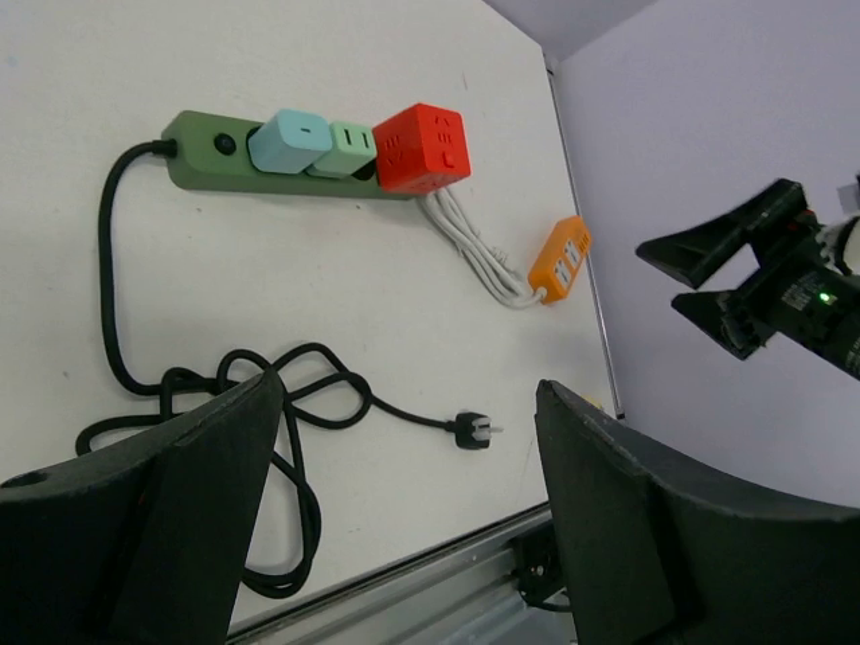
The green power strip is positioned to the gripper's left.
The gap between the jaw tips and the red adapter is about 326 millimetres.
Moving straight along its axis, the tool tip reaches the level of the green power strip after 228 millimetres.
